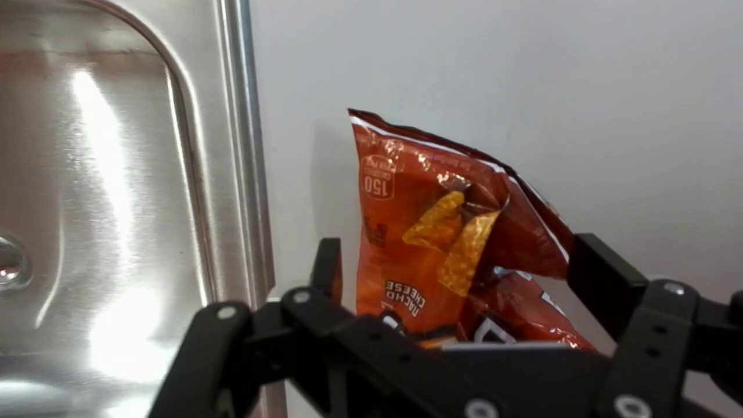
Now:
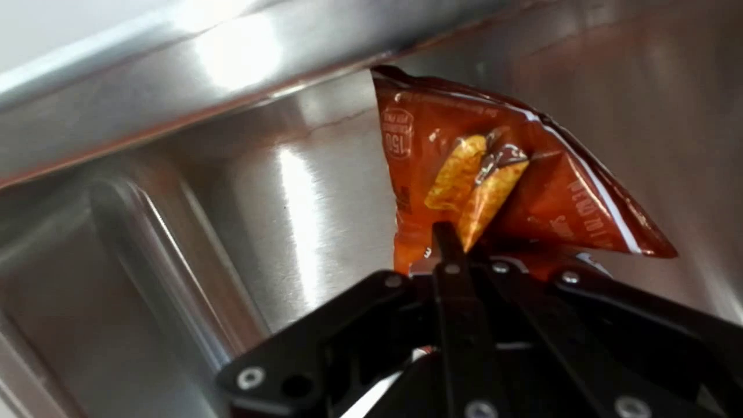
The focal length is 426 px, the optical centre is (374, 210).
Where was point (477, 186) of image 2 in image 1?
moved
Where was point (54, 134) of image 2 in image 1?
out of view
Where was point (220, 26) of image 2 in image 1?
out of view
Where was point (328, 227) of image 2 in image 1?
out of view
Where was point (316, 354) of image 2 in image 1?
on the gripper
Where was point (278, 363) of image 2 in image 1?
on the gripper
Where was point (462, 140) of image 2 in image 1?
moved
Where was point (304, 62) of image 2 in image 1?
out of view
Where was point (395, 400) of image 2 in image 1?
on the gripper
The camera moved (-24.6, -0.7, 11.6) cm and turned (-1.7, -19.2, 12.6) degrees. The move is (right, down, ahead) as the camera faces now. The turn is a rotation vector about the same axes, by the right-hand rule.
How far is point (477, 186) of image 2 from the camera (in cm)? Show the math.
In image 1: it moved, so can't triangulate
Depth by eye ≈ 15.0 cm
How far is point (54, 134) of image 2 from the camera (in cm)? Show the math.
In image 1: out of view, so can't triangulate
Depth by eye ≈ 14.5 cm
